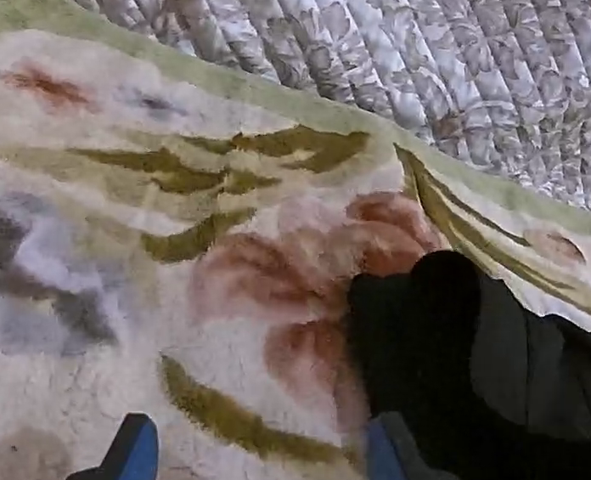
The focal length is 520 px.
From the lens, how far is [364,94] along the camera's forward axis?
519 mm

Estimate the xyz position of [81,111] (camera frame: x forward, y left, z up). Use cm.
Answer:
(28.6, 12.5, 7.8)

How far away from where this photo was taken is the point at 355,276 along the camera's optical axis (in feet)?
0.867

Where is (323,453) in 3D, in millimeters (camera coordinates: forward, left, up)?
(183, -11, -79)

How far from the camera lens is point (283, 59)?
1.614ft

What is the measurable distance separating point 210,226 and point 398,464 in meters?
0.199

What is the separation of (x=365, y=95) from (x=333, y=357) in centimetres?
35.7

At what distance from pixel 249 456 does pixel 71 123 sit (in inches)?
8.06

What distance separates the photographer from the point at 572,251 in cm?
48.3

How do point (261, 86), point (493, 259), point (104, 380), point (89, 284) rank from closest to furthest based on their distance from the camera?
point (104, 380)
point (89, 284)
point (493, 259)
point (261, 86)

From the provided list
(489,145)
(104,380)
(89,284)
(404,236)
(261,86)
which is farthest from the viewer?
(489,145)

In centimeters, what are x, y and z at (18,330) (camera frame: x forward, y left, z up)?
(15.8, 9.4, -2.9)

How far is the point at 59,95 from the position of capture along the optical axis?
28.7cm

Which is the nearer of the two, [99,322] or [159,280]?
[99,322]

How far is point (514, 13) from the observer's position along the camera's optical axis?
501 millimetres

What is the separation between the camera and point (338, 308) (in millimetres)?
262

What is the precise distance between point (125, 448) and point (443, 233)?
0.323 meters

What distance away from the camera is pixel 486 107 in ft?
1.776

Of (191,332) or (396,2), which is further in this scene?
(396,2)

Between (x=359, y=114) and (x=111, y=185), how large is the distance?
0.287 meters

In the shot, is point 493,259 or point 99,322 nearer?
point 99,322

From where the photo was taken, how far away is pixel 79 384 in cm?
15.6

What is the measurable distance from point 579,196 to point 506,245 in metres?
0.318
